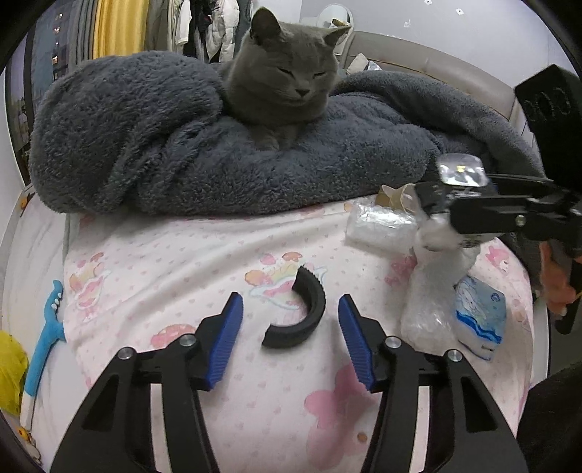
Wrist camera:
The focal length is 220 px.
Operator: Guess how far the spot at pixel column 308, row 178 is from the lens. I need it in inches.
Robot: 7.8 in
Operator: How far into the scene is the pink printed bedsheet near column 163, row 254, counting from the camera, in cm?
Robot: 14.4 cm
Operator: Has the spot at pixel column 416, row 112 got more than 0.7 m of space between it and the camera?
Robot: Nope
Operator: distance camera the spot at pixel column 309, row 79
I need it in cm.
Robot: 17.4 cm
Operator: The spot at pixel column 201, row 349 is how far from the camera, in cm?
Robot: 7.4 cm
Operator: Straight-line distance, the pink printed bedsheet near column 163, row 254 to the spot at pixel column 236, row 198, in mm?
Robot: 77 mm
